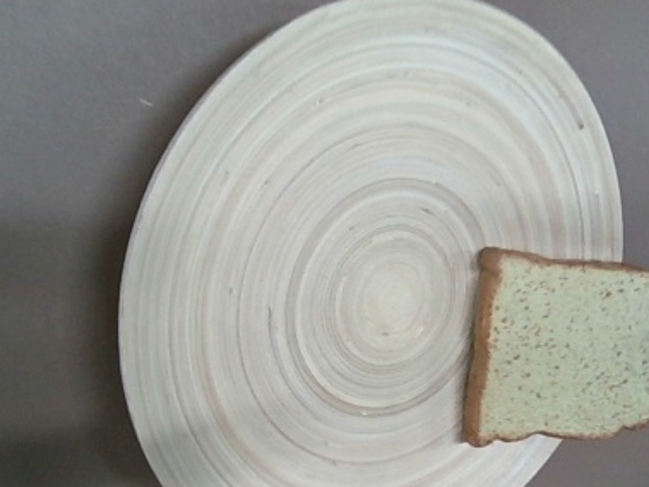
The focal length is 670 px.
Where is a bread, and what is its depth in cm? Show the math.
Pixel: (576, 340)
Edge pixels: (569, 436), (587, 263)
Apparent size = √((587 − 569)² + (436 − 263)²) = 174 px
Real size ≈ 10.5 cm
Depth = focal length × real size / apparent size = 670 × 10.5 / 174 = 40.4 cm
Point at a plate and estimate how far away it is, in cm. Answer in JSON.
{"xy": [404, 131], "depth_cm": 32.9}
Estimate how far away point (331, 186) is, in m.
0.318
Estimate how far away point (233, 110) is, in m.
0.264
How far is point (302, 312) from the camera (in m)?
0.330
